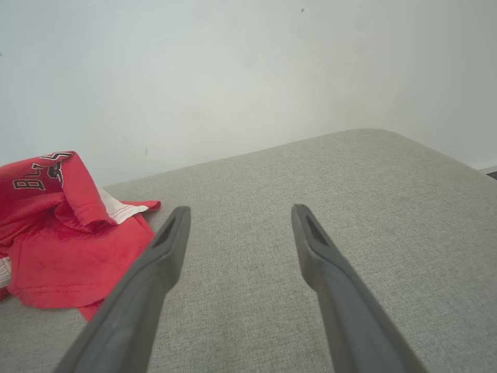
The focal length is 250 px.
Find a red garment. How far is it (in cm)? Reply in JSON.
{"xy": [20, 219], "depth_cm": 22.6}
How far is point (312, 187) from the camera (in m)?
0.30
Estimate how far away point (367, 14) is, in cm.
49.0
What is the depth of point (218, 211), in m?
0.29
